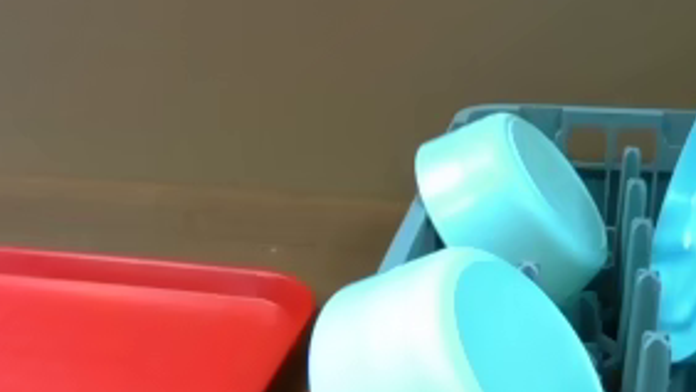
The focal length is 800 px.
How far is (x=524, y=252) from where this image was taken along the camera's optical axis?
1.221 feet

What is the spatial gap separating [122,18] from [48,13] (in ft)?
0.216

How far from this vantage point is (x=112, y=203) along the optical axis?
680mm

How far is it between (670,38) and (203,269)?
0.358 meters

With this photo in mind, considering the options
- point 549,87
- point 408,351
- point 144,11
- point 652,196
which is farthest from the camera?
point 144,11

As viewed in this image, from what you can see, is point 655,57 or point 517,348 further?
point 655,57

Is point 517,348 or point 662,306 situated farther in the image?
point 662,306

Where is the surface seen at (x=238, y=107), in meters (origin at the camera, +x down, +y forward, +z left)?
(-0.072, 0.671, 0.087)

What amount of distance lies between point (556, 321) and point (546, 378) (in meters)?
0.036

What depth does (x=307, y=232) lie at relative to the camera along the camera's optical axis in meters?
0.605

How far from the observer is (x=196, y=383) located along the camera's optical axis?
0.436 m

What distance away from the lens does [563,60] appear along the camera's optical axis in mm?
577

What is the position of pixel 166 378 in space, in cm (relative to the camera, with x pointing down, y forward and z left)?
(9.9, 44.3, 9.6)

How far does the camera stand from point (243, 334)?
0.480 metres

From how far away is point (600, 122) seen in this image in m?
0.526

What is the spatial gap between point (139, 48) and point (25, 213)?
0.161 metres

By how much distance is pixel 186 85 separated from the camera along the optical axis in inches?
26.65

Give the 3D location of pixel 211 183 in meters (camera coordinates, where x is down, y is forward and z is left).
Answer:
(-0.010, 0.706, 0.114)

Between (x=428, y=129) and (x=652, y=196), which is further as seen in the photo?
(x=428, y=129)

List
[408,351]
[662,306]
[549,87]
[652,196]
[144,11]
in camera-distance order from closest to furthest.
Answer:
[408,351], [662,306], [652,196], [549,87], [144,11]

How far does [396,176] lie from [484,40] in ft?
0.437

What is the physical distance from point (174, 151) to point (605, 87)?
0.363 m

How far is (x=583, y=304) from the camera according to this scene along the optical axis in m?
0.427
